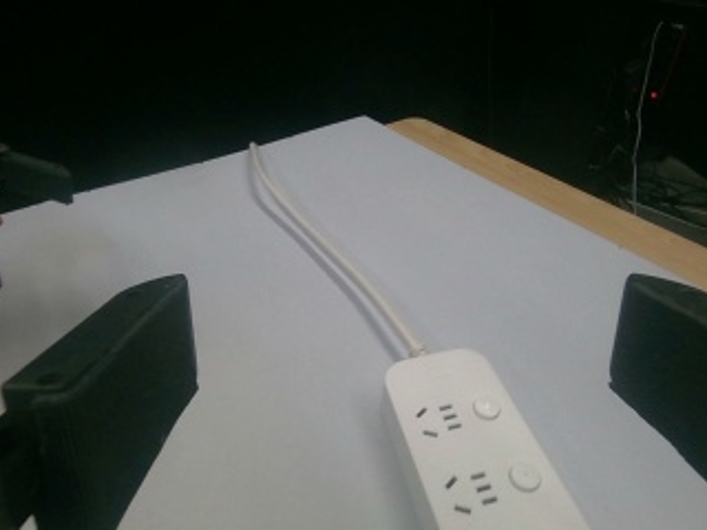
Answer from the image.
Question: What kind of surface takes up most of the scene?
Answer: It is a pale, flat tabletop with a wood-coloured border along one side.

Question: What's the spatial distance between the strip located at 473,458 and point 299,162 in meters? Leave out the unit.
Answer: 0.410

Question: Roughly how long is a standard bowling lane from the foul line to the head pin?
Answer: About 18 metres (60 feet)

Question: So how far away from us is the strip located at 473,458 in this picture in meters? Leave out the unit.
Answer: 0.244

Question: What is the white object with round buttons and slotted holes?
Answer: It is a power strip.

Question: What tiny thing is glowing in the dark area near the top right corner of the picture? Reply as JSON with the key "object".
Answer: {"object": "small red light"}

